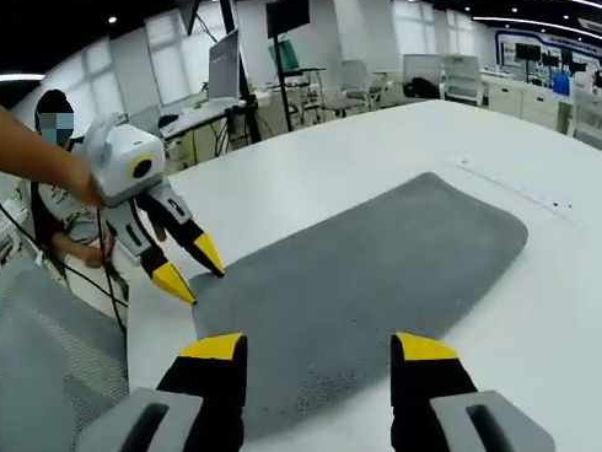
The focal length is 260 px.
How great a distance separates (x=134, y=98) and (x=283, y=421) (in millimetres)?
4840

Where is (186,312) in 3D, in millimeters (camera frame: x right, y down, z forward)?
(-127, 95, 256)

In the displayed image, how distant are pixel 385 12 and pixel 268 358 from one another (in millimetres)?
5033

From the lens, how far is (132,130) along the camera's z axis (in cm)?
20.1

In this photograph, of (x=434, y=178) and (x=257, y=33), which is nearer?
(x=434, y=178)

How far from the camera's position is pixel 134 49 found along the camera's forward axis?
2925 millimetres

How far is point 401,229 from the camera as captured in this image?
0.301 m

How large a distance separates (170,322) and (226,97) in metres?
0.748

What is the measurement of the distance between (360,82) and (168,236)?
335.4cm

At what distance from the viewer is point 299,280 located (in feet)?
0.871

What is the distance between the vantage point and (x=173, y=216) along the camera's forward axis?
26.1 cm

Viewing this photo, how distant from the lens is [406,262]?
25.5cm

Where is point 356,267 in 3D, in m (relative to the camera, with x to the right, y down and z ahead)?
(0.058, 0.043, 0.266)

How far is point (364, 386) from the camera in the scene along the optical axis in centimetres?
16.4

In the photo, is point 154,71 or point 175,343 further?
point 154,71

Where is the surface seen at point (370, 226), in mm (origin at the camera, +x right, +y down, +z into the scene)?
(86, 1, 316)

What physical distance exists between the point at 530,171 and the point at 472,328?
15.84 inches

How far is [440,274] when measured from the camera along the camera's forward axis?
231 mm

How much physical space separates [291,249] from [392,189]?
184 mm

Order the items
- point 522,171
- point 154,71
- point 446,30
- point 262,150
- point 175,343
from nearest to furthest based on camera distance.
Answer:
1. point 175,343
2. point 522,171
3. point 262,150
4. point 154,71
5. point 446,30

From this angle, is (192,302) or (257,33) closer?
(192,302)

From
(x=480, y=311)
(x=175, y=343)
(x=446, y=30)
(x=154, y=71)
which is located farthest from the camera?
(x=446, y=30)

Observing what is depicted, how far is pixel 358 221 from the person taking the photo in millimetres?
329
